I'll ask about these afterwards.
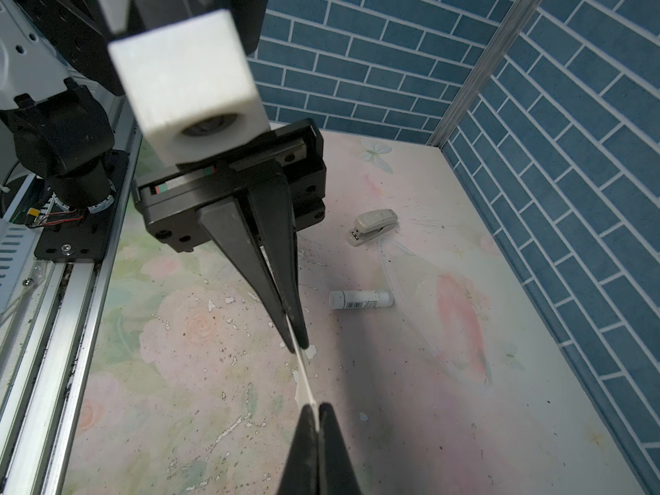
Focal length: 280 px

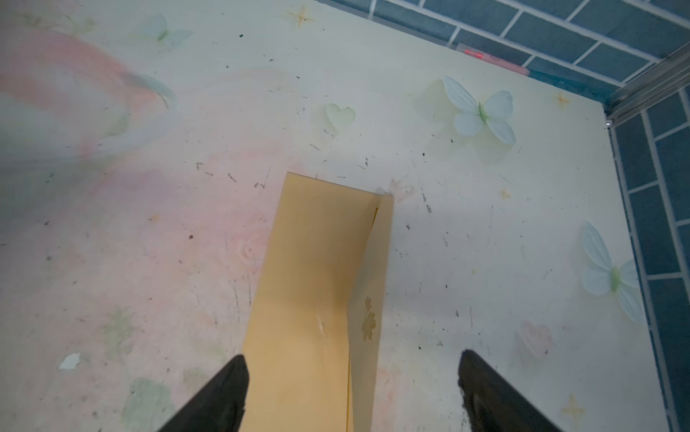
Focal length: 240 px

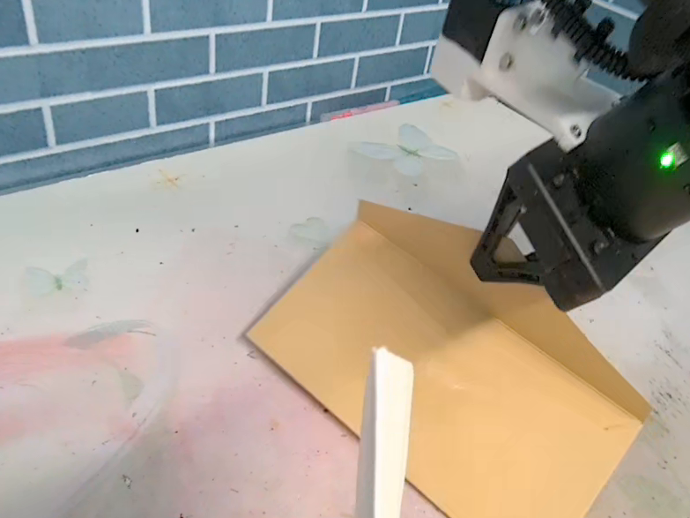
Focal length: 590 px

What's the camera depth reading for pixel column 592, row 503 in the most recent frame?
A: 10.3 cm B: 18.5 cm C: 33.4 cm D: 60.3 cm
C
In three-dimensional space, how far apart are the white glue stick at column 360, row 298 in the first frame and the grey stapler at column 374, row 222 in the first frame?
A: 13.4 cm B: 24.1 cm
A
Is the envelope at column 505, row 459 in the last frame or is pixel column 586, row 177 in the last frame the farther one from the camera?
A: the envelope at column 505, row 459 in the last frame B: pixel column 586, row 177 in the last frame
A
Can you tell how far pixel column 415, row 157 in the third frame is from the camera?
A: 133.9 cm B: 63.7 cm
B
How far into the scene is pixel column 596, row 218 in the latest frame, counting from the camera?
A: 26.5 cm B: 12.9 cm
A
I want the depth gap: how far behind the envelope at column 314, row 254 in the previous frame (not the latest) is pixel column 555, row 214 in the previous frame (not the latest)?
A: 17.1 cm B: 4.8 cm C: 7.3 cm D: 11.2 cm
C
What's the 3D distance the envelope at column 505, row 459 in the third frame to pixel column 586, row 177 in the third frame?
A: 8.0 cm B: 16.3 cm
B
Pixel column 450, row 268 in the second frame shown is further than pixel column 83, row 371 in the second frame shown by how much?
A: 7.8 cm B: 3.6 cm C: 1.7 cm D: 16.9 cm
A
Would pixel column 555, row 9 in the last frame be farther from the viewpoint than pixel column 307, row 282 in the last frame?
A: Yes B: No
B
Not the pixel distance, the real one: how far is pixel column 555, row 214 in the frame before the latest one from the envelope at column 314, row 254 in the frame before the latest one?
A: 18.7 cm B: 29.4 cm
B
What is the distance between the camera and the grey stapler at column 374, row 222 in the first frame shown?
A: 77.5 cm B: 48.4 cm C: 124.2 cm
B
